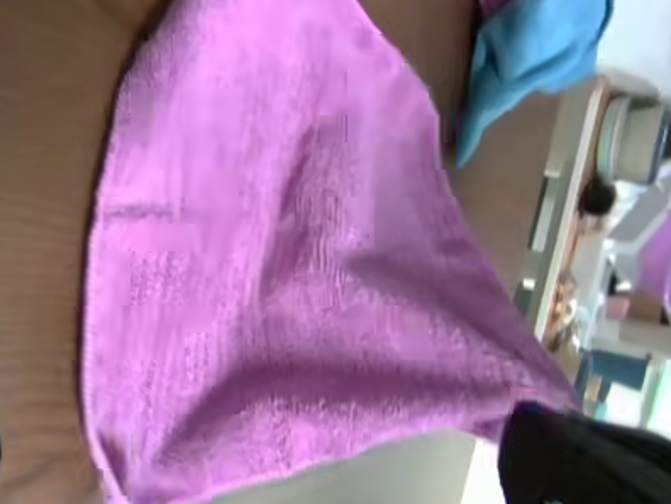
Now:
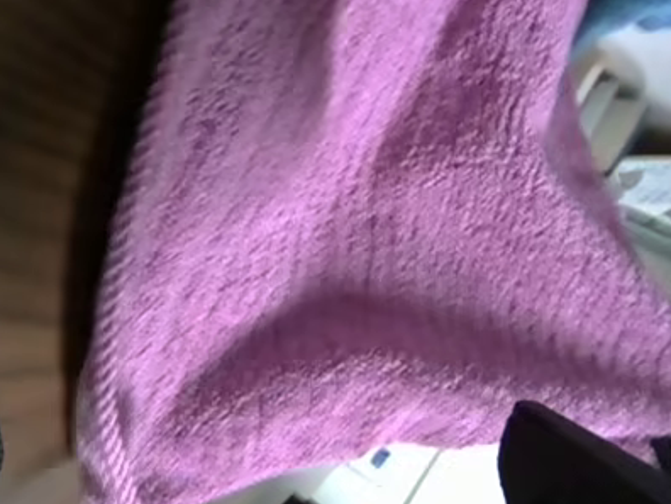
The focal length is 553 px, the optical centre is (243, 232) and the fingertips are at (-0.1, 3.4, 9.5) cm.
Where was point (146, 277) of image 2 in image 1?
[114, 378]
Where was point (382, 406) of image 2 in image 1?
[282, 428]
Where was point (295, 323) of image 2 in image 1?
[225, 388]
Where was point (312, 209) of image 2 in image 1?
[223, 323]
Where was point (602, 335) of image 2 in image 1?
[428, 359]
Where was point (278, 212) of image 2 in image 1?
[197, 330]
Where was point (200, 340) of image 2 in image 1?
[167, 406]
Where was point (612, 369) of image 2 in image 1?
[443, 378]
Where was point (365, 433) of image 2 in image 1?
[282, 449]
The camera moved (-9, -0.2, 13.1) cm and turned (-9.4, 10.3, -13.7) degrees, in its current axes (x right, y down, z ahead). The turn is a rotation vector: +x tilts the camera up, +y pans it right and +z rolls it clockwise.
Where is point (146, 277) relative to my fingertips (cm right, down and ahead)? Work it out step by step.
Match in image 1: (114, 378)
Lens distortion: small
With the camera's turn undone = (114, 378) rotated by (9.4, -10.3, 13.7) degrees = (-13, 243)
Disparity in x = -13 − 146 = -159 px
Pixels from centre = -13 − 243 = -256 px
Depth = (focal length × move right − pixels from centre × move ahead) ÷ disparity = (553 × (-9) − (-256) × 13.1) ÷ (-159) = (-4977 − (-3353.6)) ÷ (-159) = -1623.4 ÷ (-159) = 10.2 cm
Right of the camera = (x − centre x) × depth ÷ focal length = (146 − 243) × 10.2 ÷ 553 = -1.8 cm
Down from the camera = (y − centre y) × depth ÷ focal length = (277 − 232) × 10.2 ÷ 553 = 0.8 cm
From the fingertips = (right, down, depth) − fingertips = (-1.8, 0.8, 10.2) − (-0.1, 3.4, 9.5) = (-1.7, -2.6, 0.7) cm
Between the fingers? no
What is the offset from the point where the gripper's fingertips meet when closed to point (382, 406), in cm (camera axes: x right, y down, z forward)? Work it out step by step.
Match in image 1: (282, 428)
Lens distortion: small
With the camera's turn undone = (282, 428) rotated by (9.4, -10.3, 13.7) degrees = (148, 325)
Disparity in x = 148 − 382 = -234 px
Pixels from centre = 148 − 243 = -95 px
Depth = (focal length × move right − pixels from centre × move ahead) ÷ disparity = (553 × (-9) − (-95) × 13.1) ÷ (-234) = (-4977 − (-1244.5)) ÷ (-234) = -3732.5 ÷ (-234) = 16.0 cm
Right of the camera = (x − centre x) × depth ÷ focal length = (382 − 243) × 16.0 ÷ 553 = 4.0 cm
Down from the camera = (y − centre y) × depth ÷ focal length = (406 − 232) × 16.0 ÷ 553 = 5.0 cm
From the fingertips = (right, down, depth) − fingertips = (4.0, 5.0, 16.0) − (-0.1, 3.4, 9.5) = (4.1, 1.6, 6.5) cm
Between the fingers? no
